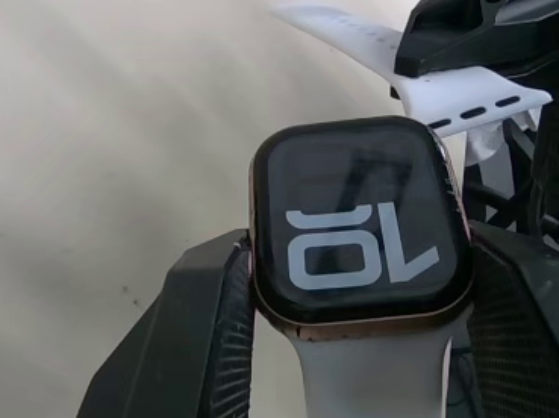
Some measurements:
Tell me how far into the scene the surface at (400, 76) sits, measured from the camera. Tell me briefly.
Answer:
I'd say 119 mm.
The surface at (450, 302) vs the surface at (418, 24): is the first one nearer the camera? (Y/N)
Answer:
Y
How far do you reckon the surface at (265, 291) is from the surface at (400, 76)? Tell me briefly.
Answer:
Close to 56 mm.
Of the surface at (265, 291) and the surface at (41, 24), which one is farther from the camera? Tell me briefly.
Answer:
The surface at (41, 24) is the farther one.
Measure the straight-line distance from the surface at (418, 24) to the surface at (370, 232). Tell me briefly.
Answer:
Just about 56 mm.
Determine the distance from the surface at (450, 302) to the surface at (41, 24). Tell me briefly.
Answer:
~156 mm
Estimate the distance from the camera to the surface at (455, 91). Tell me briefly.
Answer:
Close to 116 mm.
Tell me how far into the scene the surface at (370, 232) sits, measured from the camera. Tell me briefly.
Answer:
It's roughly 92 mm from the lens.
